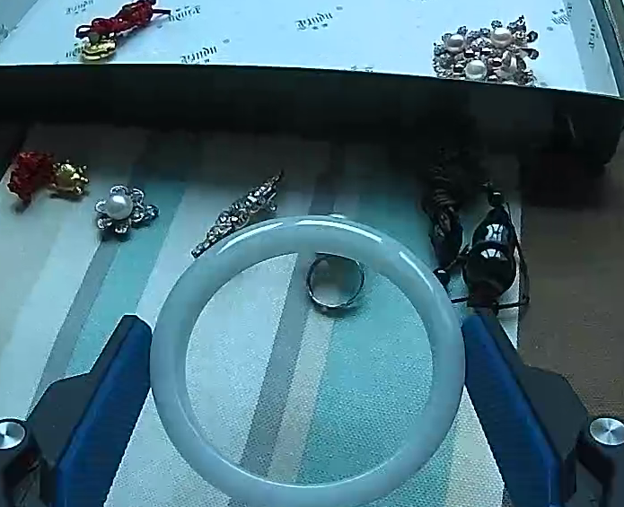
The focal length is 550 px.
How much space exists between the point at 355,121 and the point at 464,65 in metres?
0.062

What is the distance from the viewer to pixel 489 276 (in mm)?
164

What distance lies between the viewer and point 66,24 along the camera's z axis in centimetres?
28.1

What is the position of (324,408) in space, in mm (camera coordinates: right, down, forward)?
(4, 46, 160)

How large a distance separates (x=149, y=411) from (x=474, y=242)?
4.62 inches

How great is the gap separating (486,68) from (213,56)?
0.417 feet

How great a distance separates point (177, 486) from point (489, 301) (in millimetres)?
110

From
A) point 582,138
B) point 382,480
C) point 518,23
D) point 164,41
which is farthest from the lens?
point 164,41

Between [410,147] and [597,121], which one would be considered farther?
[410,147]

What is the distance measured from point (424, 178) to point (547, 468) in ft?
0.455

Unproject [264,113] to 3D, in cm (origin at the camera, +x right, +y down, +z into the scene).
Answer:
(-1.8, -5.4, 20.7)

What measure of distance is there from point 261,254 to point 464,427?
80 millimetres

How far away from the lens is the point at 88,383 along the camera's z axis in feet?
0.306

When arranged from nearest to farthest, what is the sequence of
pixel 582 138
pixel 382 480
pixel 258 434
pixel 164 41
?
1. pixel 382 480
2. pixel 258 434
3. pixel 582 138
4. pixel 164 41

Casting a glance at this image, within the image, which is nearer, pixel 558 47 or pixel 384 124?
pixel 384 124

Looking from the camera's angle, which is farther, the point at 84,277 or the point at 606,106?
the point at 84,277

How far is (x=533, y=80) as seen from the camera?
21.2 centimetres

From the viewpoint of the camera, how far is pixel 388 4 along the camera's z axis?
258mm

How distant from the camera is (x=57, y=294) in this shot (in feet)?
0.616

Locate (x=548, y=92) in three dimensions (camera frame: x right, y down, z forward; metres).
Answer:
(0.081, -0.053, 0.169)

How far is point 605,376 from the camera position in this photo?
152 mm

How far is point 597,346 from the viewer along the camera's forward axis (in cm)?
15.8

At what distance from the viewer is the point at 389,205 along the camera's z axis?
7.69 inches
